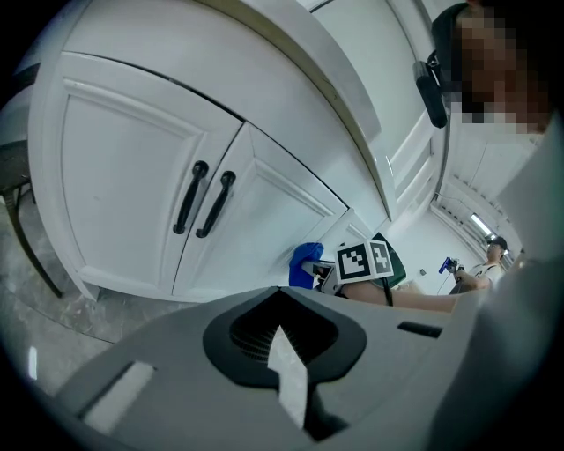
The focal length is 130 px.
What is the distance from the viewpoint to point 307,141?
0.575 ft

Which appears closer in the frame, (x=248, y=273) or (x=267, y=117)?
(x=267, y=117)

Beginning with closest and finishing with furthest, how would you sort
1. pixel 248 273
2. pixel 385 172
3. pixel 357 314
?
pixel 357 314, pixel 385 172, pixel 248 273

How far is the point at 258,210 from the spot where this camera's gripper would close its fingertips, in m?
0.15

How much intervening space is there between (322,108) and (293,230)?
9.19 inches

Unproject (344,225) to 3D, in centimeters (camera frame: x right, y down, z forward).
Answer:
(17.3, 1.1, 34.8)

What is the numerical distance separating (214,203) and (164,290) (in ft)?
1.02

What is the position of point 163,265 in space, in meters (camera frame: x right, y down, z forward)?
(-0.247, 0.091, 0.216)

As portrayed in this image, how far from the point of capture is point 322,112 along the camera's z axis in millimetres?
151

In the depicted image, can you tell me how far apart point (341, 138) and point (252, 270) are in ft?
1.17

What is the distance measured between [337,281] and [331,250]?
235 millimetres

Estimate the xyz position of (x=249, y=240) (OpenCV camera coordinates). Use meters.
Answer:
(-0.065, 0.039, 0.267)

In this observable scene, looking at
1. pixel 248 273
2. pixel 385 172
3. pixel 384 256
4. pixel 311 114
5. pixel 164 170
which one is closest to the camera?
pixel 164 170

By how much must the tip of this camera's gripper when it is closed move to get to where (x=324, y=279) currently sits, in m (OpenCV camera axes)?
(0.078, 0.062, 0.135)

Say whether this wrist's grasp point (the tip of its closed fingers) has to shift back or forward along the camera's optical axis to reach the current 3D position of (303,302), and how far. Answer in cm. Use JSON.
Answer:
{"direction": "back", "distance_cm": 3.3}

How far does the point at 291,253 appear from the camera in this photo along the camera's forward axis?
35.6 cm

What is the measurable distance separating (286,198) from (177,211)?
0.18 metres

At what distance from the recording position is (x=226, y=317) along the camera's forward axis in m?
0.06

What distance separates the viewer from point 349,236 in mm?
412

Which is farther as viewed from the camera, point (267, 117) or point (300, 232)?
point (300, 232)

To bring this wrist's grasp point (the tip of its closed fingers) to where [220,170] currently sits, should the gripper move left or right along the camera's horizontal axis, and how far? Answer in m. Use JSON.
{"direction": "left", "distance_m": 0.088}

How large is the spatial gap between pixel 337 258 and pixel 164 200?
0.946 feet

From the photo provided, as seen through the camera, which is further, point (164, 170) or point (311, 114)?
point (311, 114)

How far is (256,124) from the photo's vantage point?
0.14 m

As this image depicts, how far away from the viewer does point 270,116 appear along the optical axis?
138 millimetres

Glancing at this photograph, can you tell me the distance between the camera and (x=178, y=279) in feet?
0.84

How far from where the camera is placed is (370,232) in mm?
447
